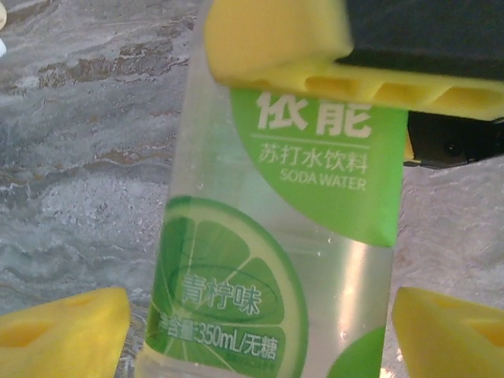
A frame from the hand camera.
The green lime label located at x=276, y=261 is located 0.034m from the end effector's fingertips.
